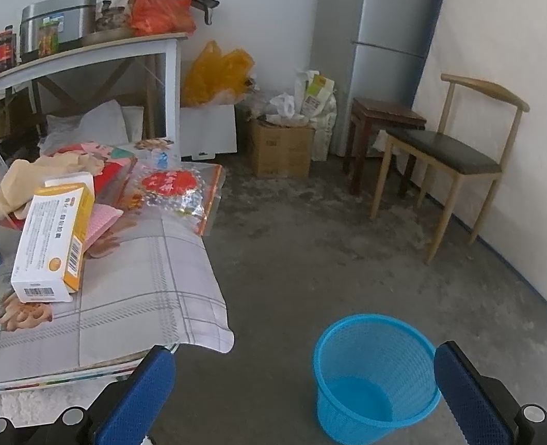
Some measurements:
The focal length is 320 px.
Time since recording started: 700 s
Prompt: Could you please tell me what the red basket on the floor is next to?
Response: The basket on the floor is actually blue, and it is next to the gripper's right finger in the view.

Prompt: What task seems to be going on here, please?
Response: Possibly putting something in the bin

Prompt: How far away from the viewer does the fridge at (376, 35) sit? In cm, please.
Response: 147 centimeters

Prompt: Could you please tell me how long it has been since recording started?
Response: 700 seconds

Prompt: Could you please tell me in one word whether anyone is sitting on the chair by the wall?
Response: No

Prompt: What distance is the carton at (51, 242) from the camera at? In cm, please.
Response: 26 centimeters

